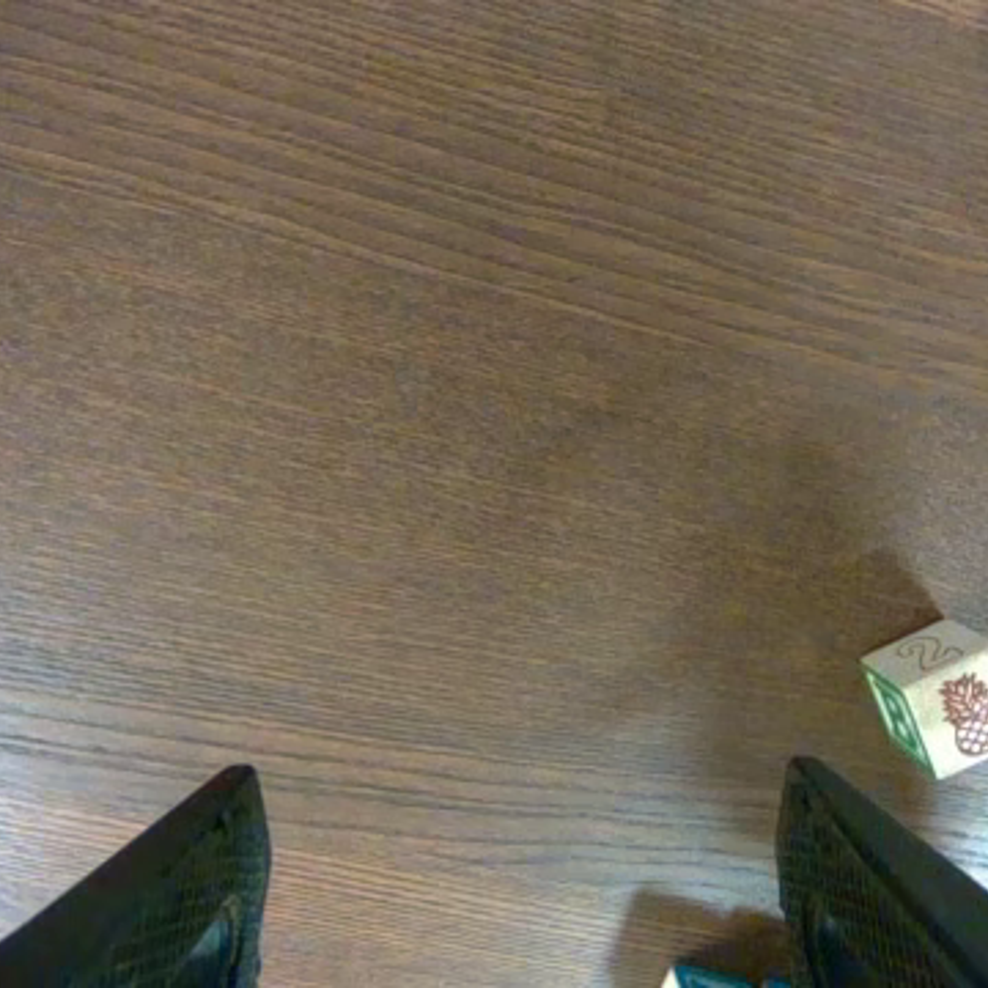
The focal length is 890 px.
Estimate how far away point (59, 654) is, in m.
0.260
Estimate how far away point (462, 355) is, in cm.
25.7
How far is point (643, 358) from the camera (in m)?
0.261
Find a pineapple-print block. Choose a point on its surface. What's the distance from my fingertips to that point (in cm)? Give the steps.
Where the fingertips would meet: at (521, 811), depth ≈ 9.5 cm
Pineapple-print block: at (939, 673), depth ≈ 24.6 cm
Forward = object depth - fingertip depth = 24.6 - 9.5 = 15.1 cm
Right of the fingertips ≈ 11.5 cm
Down from the fingertips ≈ 1.6 cm
Straight-line distance = sqrt(forward^2 + right^2 + down^2) = sqrt(15.1^2 + 11.5^2 + 1.6^2) = 19.0 cm
